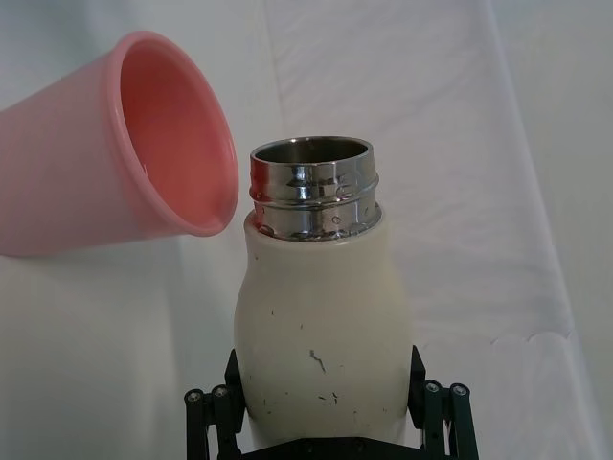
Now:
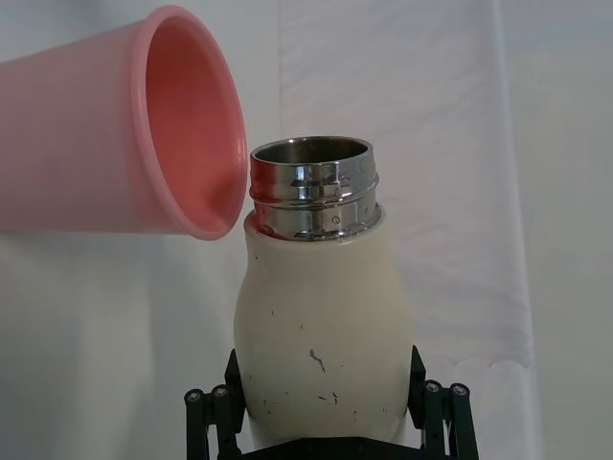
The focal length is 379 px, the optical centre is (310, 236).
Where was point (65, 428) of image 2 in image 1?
[107, 428]
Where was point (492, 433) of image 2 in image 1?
[540, 408]
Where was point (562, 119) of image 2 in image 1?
[570, 78]
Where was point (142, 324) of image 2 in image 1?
[168, 330]
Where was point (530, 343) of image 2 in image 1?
[566, 311]
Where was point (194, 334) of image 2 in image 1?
[222, 338]
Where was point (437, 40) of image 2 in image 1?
[427, 22]
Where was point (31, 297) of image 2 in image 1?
[61, 312]
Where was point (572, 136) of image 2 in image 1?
[583, 94]
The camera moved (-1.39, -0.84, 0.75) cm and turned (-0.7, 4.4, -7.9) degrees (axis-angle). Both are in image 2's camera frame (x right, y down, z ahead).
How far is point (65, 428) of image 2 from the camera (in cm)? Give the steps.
In image 1: (107, 428)
Lens distortion: small
Corrected for the turn = (107, 428) rotated by (0.7, -4.4, 7.9) degrees = (43, 398)
Disparity in y = 398 - 428 = -30 px
Pixels from centre = 398 - 236 = 162 px
Depth = (focal length * move down - pixels from centre * move ahead) / disparity = (379 * (-0.84) - 162 * 0.75) / (-30) = (-318.36 - 121.5) / (-30) = -439.86 / (-30) = 14.7 cm
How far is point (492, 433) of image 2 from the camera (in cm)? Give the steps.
In image 1: (540, 408)
Lens distortion: small
Corrected for the turn = (540, 408) rotated by (0.7, -4.4, 7.9) degrees = (477, 422)
Disparity in x = 477 - 492 = -15 px
Pixels from centre = 477 - 310 = 167 px
Depth = (focal length * move right - pixels from centre * move ahead) / disparity = (379 * (-1.39) - 167 * 0.75) / (-15) = (-526.81 - 125.25) / (-15) = -652.06 / (-15) = 43.5 cm
